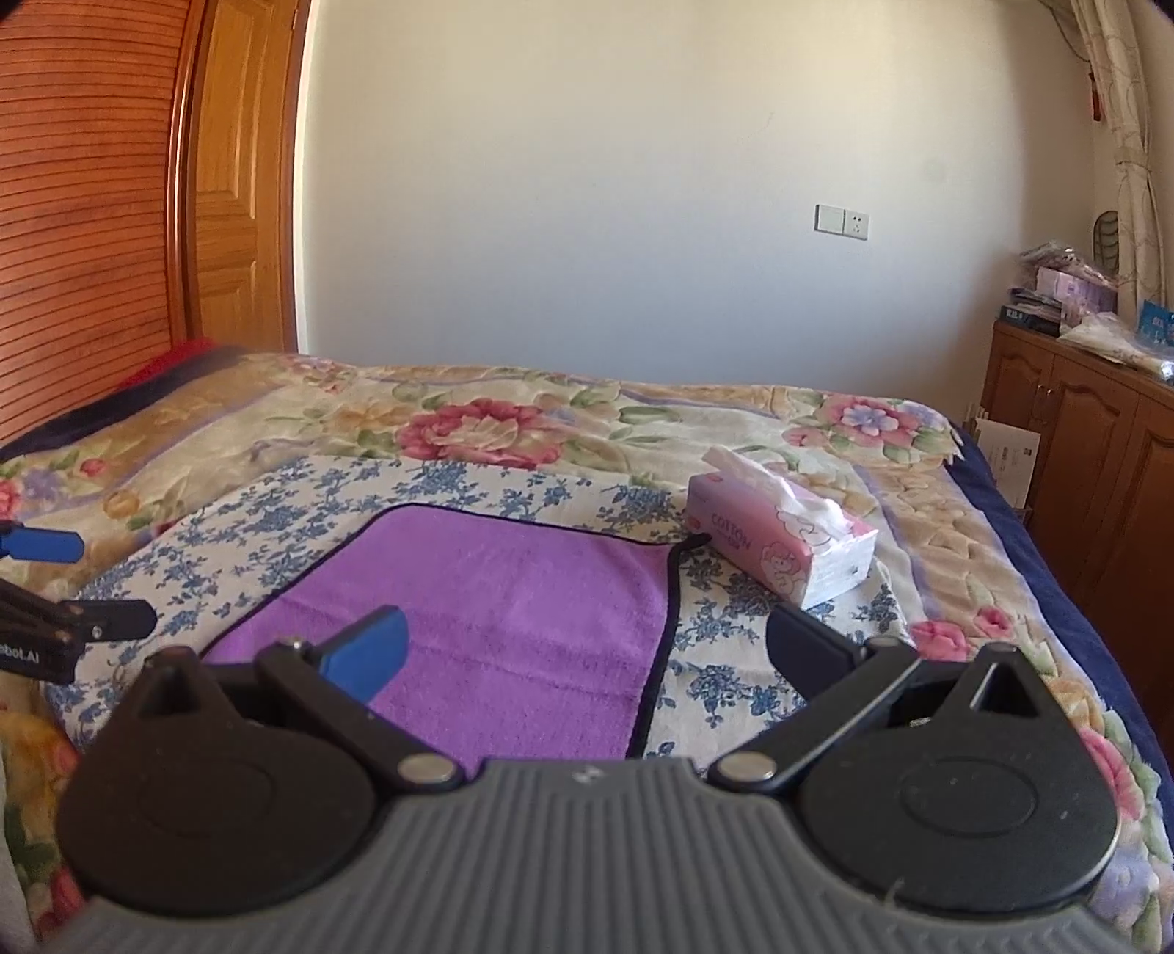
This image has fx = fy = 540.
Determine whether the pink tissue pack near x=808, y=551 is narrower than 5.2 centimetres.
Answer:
nope
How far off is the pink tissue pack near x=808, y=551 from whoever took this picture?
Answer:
approximately 0.370 metres
